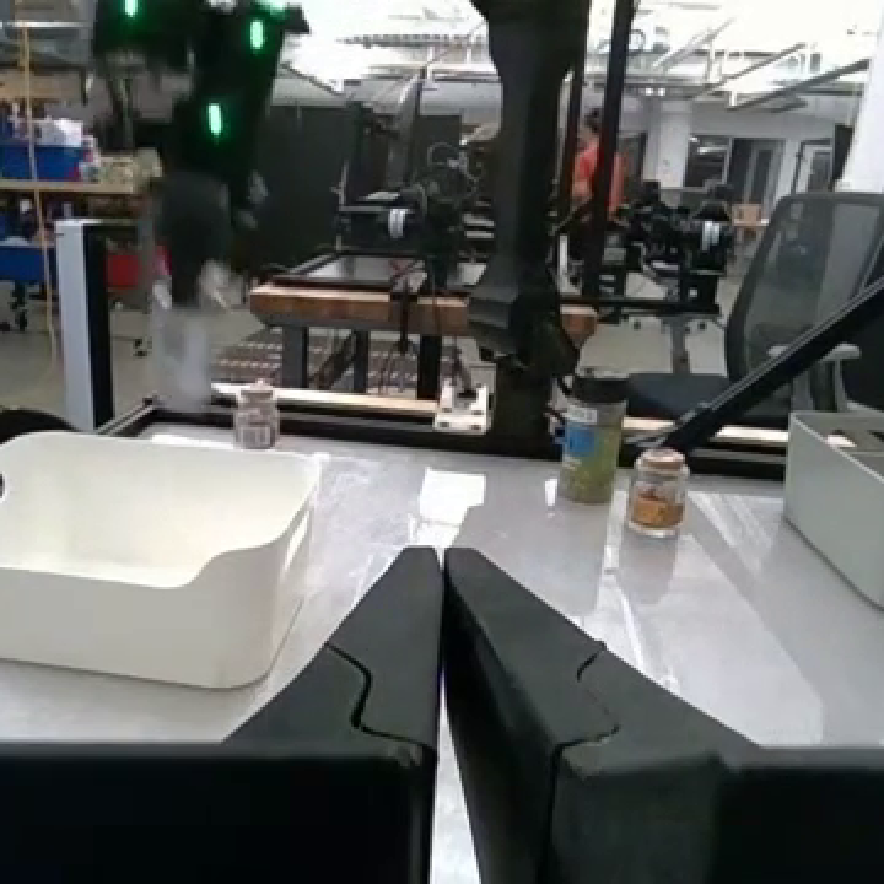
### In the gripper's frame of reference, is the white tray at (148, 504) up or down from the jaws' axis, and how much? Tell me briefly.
The gripper should go 14.6 cm down.

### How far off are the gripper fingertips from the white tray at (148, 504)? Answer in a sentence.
Measured from the fingertips, the white tray at (148, 504) is 41.2 cm away.

